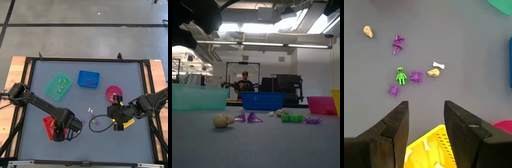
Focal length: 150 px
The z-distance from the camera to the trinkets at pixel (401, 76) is 11.7 inches.
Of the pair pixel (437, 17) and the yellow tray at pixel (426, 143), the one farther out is pixel (437, 17).
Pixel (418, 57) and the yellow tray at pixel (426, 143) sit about 6.8 inches from each other.
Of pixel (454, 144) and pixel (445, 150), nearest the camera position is pixel (454, 144).
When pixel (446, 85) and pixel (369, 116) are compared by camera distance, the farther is pixel (446, 85).
